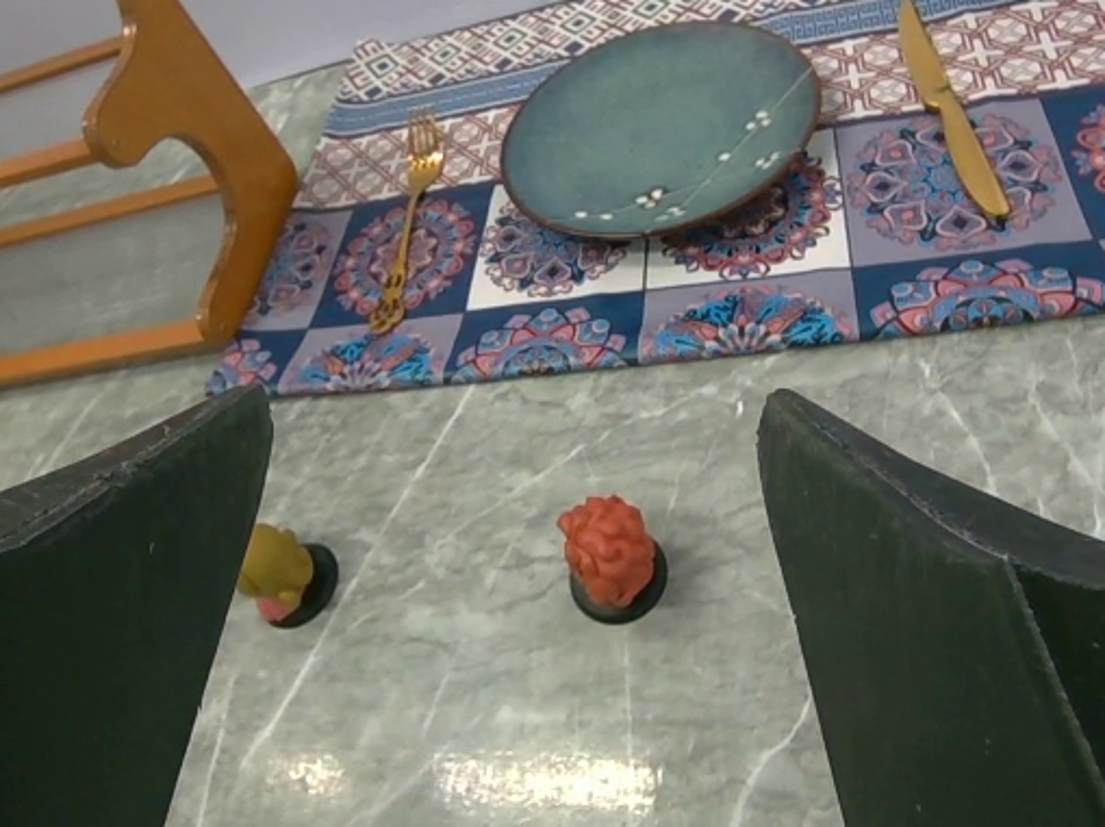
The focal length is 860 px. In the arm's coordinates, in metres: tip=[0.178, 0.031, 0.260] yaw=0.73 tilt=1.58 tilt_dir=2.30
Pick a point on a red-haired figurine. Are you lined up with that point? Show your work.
Red-haired figurine: at (615, 561)
Going straight down, the gripper lands at: (756, 753)
Error right in the image ≈ -0.040 m
Error up in the image ≈ 0.065 m
Image right, in the arm's axes = (cos(yaw), sin(yaw)) = (cos(0.73), sin(0.73)) = (0.745, 0.667)
Image up, in the arm's axes = (-sin(yaw), cos(yaw)) = (-0.667, 0.745)
Move = error right · image right + error up · image up = -0.040 · (0.745, 0.667) + 0.065 · (-0.667, 0.745) = (-0.073, 0.022) m
New position = tip + move = (0.178, 0.031) + (-0.073, 0.022) = (0.105, 0.053) m
Length of the move = √((-0.073)² + 0.022²) = 0.076 m
Lined up (within 0.02 m)? 0.076 ≥ 0.02, so no
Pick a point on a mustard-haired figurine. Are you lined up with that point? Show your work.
Mustard-haired figurine: at (287, 576)
Going straight down, the gripper lands at: (756, 753)
Error right in the image ≈ -0.213 m
Error up in the image ≈ 0.087 m
Image right, in the arm's axes = (cos(yaw), sin(yaw)) = (cos(0.73), sin(0.73)) = (0.745, 0.667)
Image up, in the arm's axes = (-sin(yaw), cos(yaw)) = (-0.667, 0.745)
Move = error right · image right + error up · image up = -0.213 · (0.745, 0.667) + 0.087 · (-0.667, 0.745) = (-0.217, -0.077) m
New position = tip + move = (0.178, 0.031) + (-0.217, -0.077) = (-0.039, -0.046) m
Length of the move = √((-0.217)² + (-0.077)²) = 0.230 m
Lined up (within 0.02 m)? 0.230 ≥ 0.02, so no
